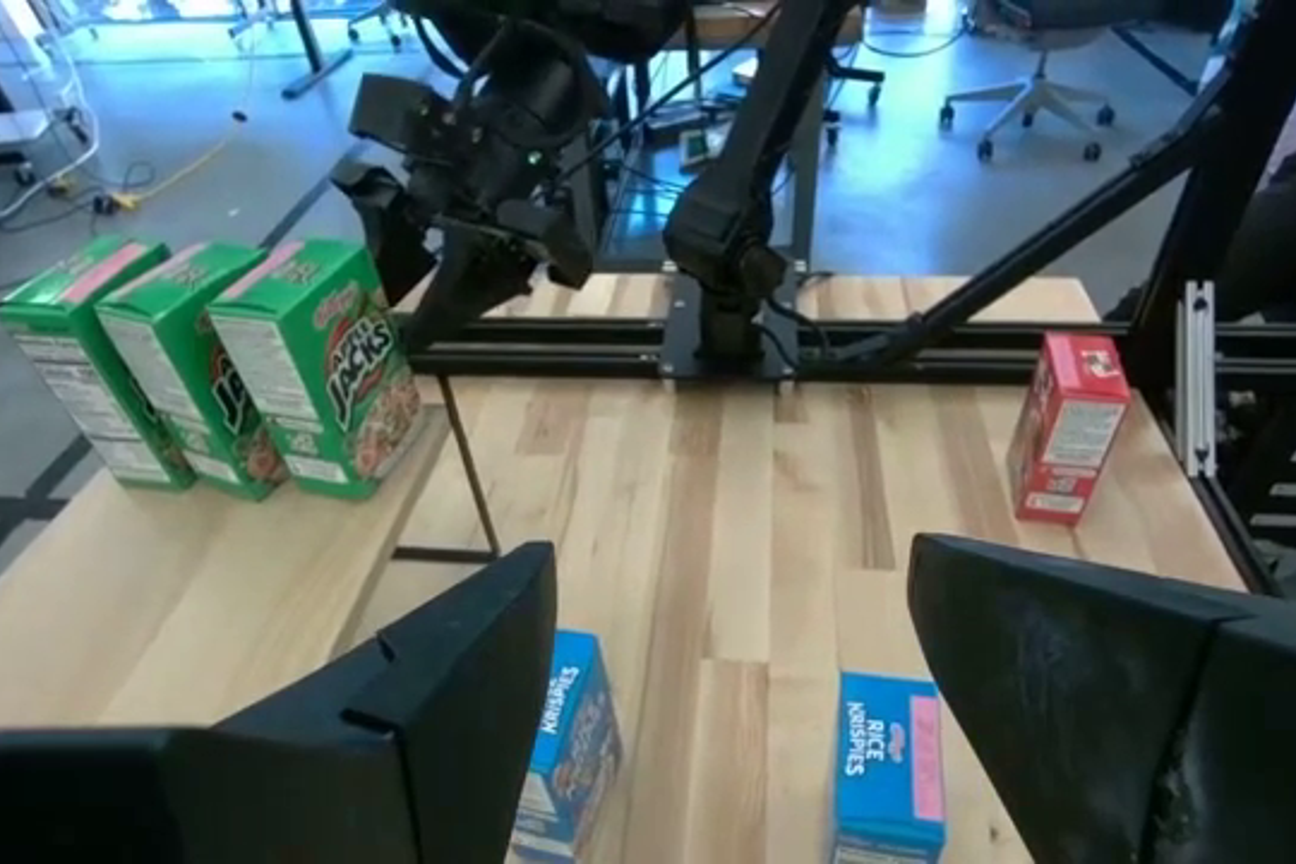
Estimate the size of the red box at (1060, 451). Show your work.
Real span ≈ 13.5 cm
Opposite edges: (1039, 518), (1096, 338)
Apparent span = √((1096 − 1039)² + (518 − 338)²) = 189 px
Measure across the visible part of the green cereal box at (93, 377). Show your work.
Real span ≈ 11.0 cm
Opposite edges: (79, 254), (103, 459)
Apparent span = √((103 − 79)² + (459 − 254)²) = 206 px
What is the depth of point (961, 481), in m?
0.613
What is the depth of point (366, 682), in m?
0.066
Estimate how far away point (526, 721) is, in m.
0.090
